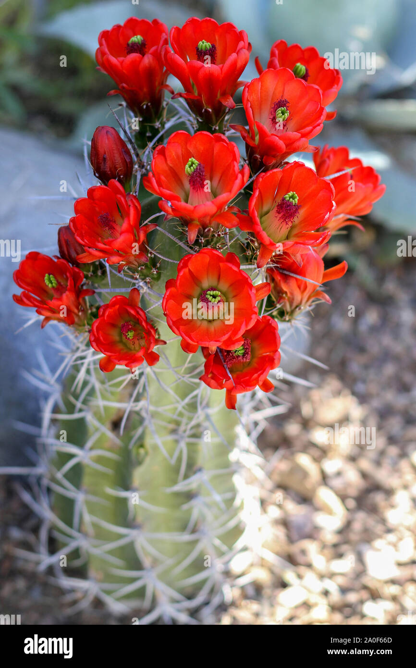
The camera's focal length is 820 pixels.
Work out which of the flower center @ <198, 183> and the spot at <103, 558> is closer to the camera. -> The flower center @ <198, 183> is nearer the lens.
What distance is the flower bud @ <110, 156> from the camera at? Answer in centimeters. -> It's about 40.1 centimeters away.
Give me the depth of the red flower @ <198, 179>. Answer in centimeters. -> 37.6 centimeters.
how far is the flower bud @ <110, 156> from the flower center @ <198, 183> in real life
Answer in centimeters. -> About 5.2 centimeters.
